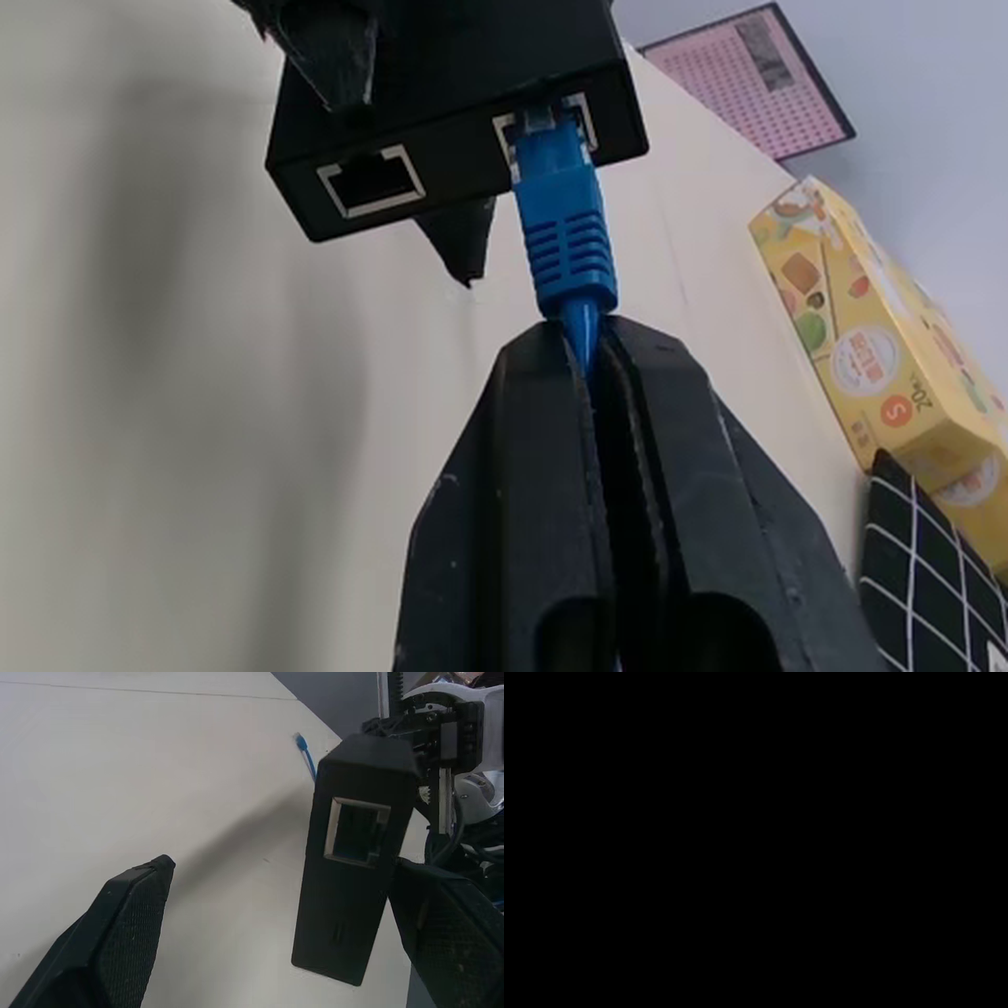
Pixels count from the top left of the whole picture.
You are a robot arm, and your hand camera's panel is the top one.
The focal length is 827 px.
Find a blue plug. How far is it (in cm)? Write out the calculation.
Pixel: (560, 213)
Endpoints: (527, 248), (607, 231)
Apparent size = √((607 − 527)² + (248 − 231)²) = 82 px
True size ≈ 1.0 cm
Distance = focal length × true size ÷ apparent size = 827 × 1.0 ÷ 82 = 10.1 cm
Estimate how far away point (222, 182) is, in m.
0.262
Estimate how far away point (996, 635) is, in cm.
41.1
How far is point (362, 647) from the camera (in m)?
0.199
